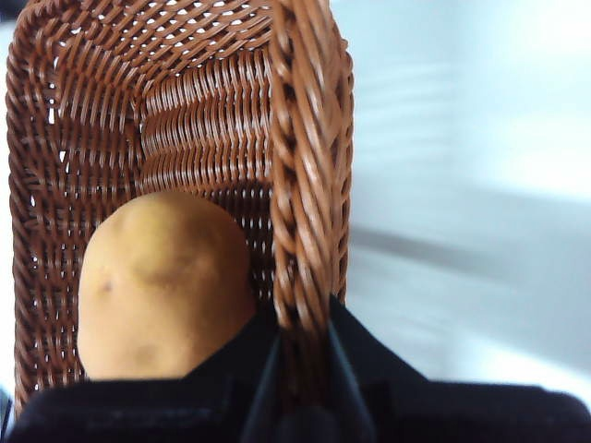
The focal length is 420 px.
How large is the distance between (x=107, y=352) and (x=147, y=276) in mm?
30

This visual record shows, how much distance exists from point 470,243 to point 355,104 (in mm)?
109

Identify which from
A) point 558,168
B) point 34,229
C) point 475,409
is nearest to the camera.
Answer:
point 475,409

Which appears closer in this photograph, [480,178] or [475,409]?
[475,409]

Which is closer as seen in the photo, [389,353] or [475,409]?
[475,409]

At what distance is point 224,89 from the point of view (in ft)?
0.688

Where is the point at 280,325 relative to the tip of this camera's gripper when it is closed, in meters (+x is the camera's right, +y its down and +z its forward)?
(-0.006, 0.001, -0.029)

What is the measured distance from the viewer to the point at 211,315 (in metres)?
0.149

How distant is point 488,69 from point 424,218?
0.258ft

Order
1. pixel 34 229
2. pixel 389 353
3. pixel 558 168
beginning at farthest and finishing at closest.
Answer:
1. pixel 34 229
2. pixel 558 168
3. pixel 389 353

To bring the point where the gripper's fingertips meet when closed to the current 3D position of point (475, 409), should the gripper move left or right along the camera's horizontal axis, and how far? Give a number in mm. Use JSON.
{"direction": "right", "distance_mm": 23}

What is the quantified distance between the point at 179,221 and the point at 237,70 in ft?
0.300

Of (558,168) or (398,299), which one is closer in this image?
(558,168)

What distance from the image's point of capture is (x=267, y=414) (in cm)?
9.5

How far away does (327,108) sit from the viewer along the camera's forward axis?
107 millimetres

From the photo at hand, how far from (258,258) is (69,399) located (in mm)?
140

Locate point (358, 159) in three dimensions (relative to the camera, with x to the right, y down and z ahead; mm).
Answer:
(33, -37, 248)

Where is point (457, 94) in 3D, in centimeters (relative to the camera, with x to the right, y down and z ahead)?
(7.8, -6.4, 21.2)

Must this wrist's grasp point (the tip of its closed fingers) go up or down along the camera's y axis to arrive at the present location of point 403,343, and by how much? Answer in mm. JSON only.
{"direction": "down", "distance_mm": 39}

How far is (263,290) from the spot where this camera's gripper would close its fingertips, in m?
0.061

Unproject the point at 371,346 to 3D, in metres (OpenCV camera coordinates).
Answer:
(0.015, 0.028, 0.094)

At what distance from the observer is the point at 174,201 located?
0.526 feet

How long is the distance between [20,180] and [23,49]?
0.221 ft

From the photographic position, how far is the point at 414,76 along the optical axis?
229 mm

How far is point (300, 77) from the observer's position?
4.16 inches

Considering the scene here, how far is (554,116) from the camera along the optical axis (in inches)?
7.32

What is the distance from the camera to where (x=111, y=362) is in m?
0.144
